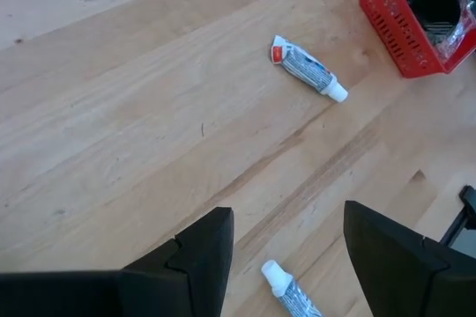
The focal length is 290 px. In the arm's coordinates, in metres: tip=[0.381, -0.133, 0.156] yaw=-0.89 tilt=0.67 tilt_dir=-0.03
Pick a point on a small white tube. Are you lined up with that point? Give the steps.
Small white tube: at (288, 293)
Spot straight below the gripper: (189, 205)
Offset right in the picture ≈ 0.084 m
Offset up in the picture ≈ -0.078 m
Picture right, in the arm's axes = (cos(yaw), sin(yaw)) = (cos(-0.89), sin(-0.89)) = (0.629, -0.777)
Picture up, in the arm's axes = (-sin(yaw), cos(yaw)) = (0.777, 0.629)
Move = offset right × picture right + offset up × picture up = 0.084 × (0.629, -0.777) + (-0.078) × (0.777, 0.629) = (-0.008, -0.114) m
Goal = tip + move = (0.381, -0.133) + (-0.008, -0.114) = (0.373, -0.247) m
Length of the move = √((-0.008)² + (-0.114)²) = 0.114 m
Lined up (within 0.02 m)? 0.114 ≥ 0.02, so no
